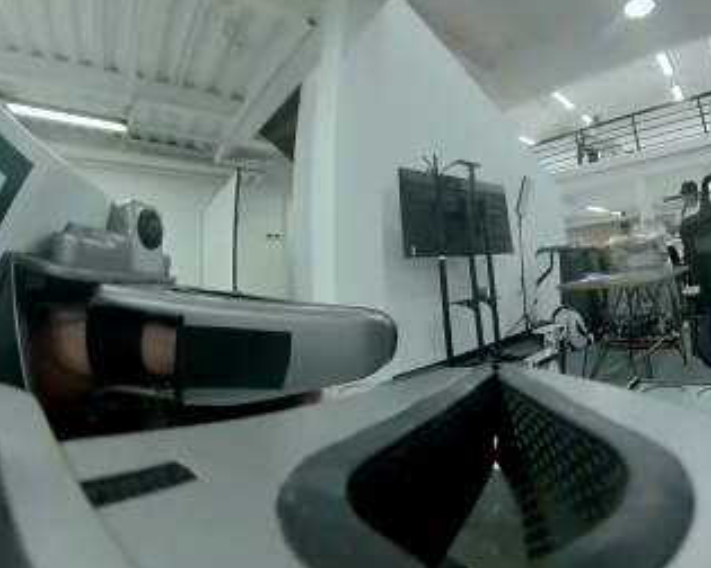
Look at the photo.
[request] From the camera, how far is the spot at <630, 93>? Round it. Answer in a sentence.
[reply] Relative to the camera, the spot at <630, 93> sits at a depth of 182 inches.
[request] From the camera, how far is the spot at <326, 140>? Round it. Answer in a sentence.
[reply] Relative to the camera, the spot at <326, 140> sits at a depth of 57 inches.
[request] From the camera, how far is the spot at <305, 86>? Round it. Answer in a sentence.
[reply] Relative to the camera, the spot at <305, 86> sits at a depth of 91 inches.
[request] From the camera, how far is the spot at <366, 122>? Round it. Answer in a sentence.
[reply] Relative to the camera, the spot at <366, 122> sits at a depth of 58 inches.
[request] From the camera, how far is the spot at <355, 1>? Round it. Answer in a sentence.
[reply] Relative to the camera, the spot at <355, 1> sits at a depth of 55 inches.
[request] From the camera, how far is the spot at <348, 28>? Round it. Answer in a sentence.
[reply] Relative to the camera, the spot at <348, 28> sits at a depth of 55 inches.
